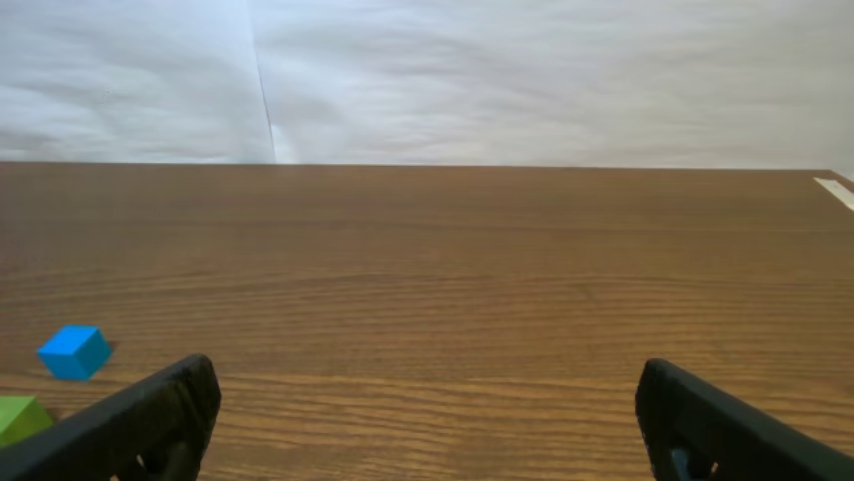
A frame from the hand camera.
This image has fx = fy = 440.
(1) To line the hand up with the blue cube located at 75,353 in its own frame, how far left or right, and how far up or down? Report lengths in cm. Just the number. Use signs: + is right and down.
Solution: [-24.5, 13.4]
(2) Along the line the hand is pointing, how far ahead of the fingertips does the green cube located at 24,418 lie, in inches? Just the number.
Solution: 4.0
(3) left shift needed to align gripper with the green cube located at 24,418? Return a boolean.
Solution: true
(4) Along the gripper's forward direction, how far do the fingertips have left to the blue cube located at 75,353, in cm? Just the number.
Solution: 15.0
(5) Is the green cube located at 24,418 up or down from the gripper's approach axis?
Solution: down
